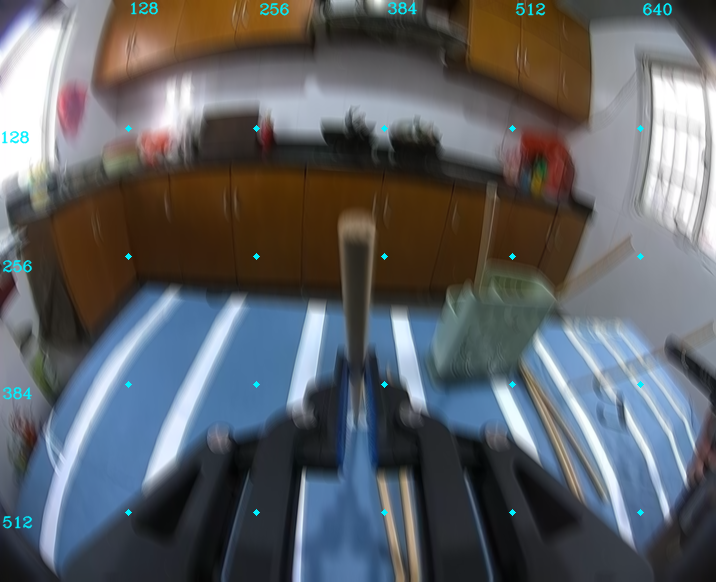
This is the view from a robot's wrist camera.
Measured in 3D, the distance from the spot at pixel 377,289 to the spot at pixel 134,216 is 5.0ft.
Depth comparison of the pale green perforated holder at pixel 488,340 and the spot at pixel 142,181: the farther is the spot at pixel 142,181.
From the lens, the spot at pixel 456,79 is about 4.6ft away.
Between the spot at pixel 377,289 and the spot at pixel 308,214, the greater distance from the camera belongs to the spot at pixel 377,289.
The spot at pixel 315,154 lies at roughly 4.4ft from the camera.
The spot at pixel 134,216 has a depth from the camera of 3.9ft.
